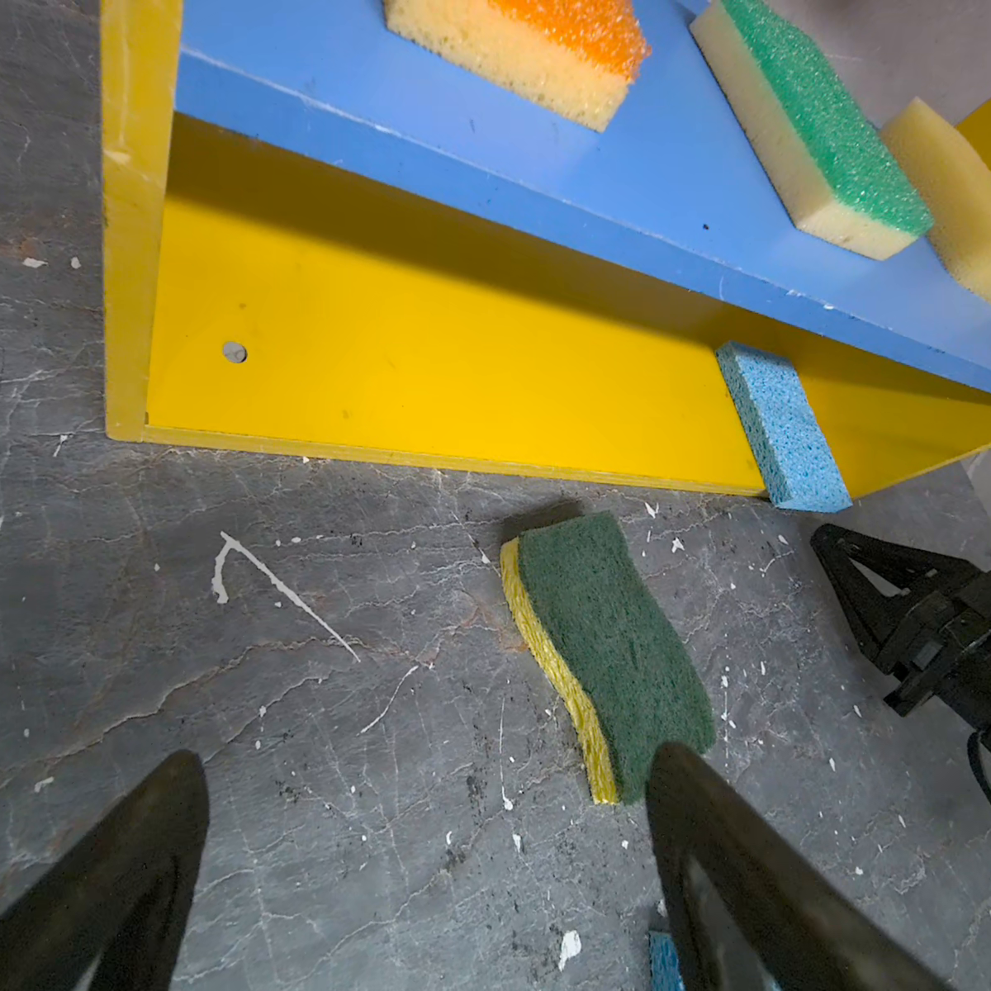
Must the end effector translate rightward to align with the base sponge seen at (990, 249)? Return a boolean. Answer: true
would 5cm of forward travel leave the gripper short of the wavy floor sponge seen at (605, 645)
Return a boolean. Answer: true
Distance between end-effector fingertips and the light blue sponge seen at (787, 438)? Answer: 38.9cm
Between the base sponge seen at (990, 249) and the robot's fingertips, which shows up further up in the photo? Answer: the base sponge seen at (990, 249)
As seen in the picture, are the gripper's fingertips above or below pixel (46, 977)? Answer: above
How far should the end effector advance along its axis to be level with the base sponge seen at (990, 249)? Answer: 23.2cm
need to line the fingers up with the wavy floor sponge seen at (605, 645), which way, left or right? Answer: right
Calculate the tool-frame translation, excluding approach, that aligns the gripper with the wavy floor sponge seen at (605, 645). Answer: right 7.8cm, down 8.5cm
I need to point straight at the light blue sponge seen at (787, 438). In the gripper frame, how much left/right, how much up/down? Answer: right 24.8cm, down 6.5cm
